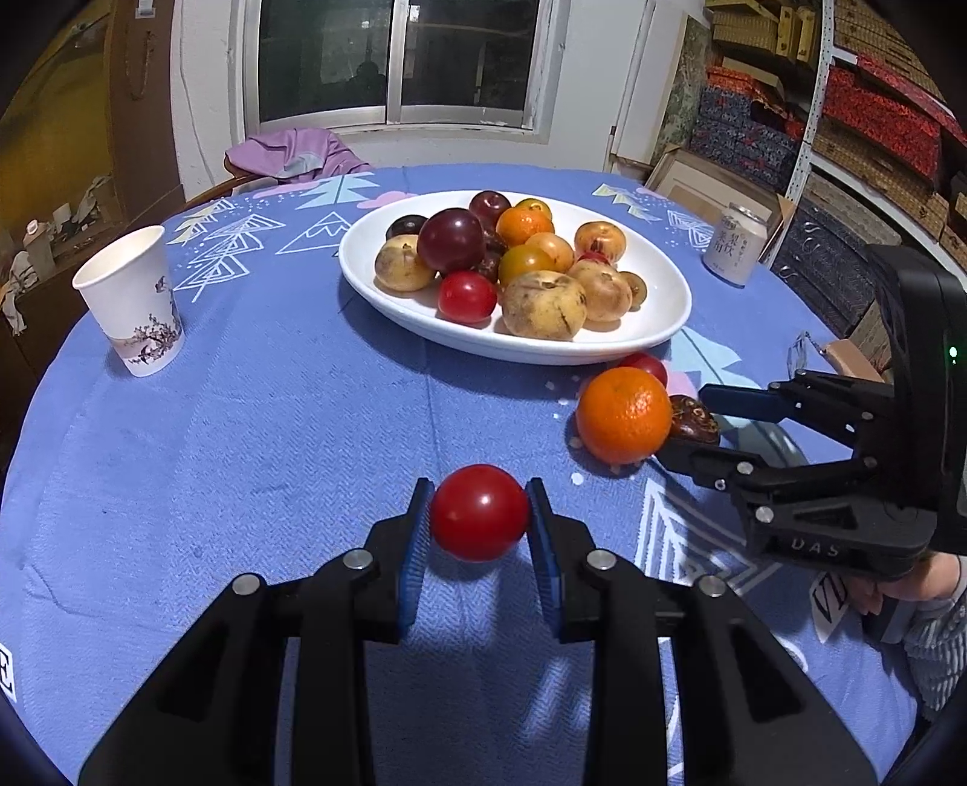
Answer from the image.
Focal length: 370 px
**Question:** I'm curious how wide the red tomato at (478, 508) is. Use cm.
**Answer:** 2.8 cm

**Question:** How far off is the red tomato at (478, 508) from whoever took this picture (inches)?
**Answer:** 4.0 in

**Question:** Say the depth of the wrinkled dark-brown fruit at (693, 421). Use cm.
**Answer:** 16.5 cm

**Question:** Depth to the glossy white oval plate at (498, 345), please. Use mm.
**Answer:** 168 mm

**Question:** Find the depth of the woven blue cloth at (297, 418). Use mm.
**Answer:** 171 mm

